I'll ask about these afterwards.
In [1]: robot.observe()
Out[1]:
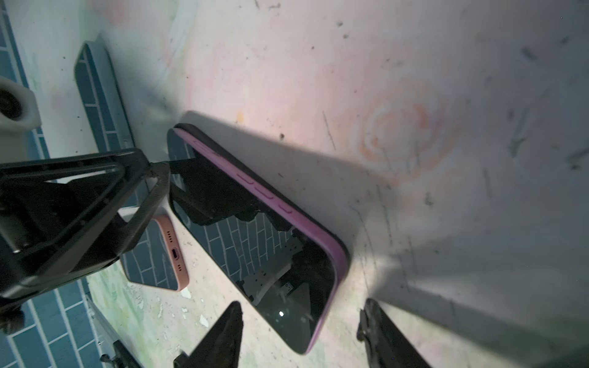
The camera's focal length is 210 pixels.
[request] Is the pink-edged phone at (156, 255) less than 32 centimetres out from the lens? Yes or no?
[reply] yes
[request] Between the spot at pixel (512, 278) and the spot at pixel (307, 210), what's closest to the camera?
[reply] the spot at pixel (512, 278)
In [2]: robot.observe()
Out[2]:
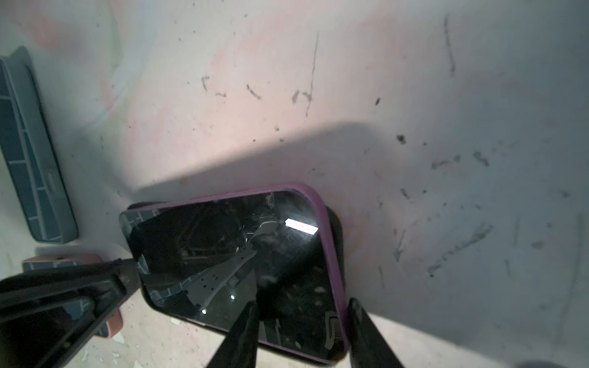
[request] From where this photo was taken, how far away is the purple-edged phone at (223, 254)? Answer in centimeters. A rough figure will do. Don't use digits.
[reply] ten centimetres
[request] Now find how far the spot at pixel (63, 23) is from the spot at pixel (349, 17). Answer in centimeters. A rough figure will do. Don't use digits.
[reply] twenty centimetres
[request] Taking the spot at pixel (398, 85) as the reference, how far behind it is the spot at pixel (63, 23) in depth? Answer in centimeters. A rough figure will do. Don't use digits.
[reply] seven centimetres
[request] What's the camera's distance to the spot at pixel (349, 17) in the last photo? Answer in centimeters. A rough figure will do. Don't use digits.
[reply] eight centimetres
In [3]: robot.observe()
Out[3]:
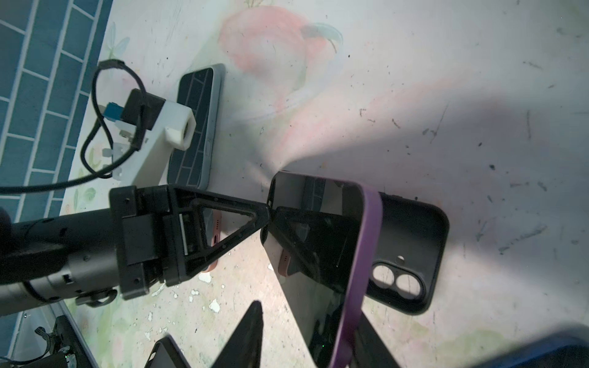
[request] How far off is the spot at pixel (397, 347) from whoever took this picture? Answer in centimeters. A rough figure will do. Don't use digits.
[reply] sixteen centimetres
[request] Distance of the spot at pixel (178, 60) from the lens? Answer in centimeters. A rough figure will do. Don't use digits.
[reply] thirty-two centimetres
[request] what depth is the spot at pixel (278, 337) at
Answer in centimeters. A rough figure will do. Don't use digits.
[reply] twenty centimetres
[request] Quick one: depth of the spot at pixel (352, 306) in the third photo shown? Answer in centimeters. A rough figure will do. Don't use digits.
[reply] seven centimetres
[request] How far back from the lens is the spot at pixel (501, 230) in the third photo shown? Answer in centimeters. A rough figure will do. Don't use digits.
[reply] fourteen centimetres
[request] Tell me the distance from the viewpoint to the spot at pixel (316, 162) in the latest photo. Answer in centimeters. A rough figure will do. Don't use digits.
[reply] twenty centimetres
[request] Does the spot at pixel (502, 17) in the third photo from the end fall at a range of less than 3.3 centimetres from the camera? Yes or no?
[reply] no
